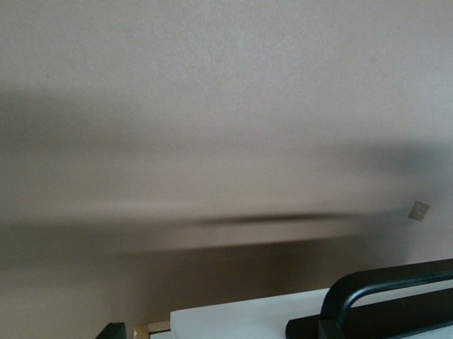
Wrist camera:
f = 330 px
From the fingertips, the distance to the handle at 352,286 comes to 2.8 in.
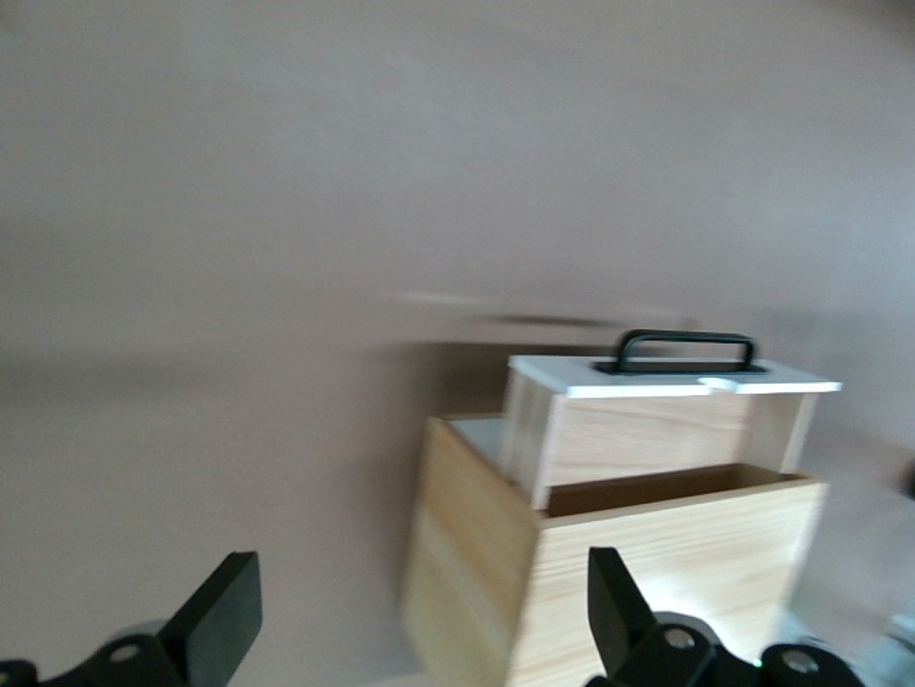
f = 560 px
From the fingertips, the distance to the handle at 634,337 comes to 13.2 in.
